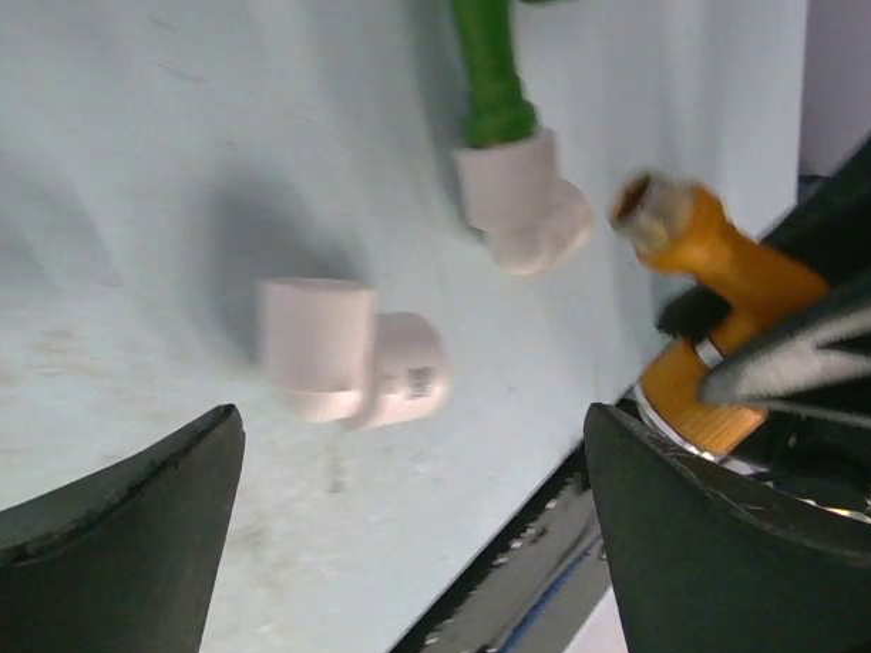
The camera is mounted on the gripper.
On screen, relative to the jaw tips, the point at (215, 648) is lower.
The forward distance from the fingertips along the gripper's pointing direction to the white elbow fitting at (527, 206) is 0.097 m.
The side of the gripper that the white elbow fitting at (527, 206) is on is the right.
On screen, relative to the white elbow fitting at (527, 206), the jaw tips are lower.
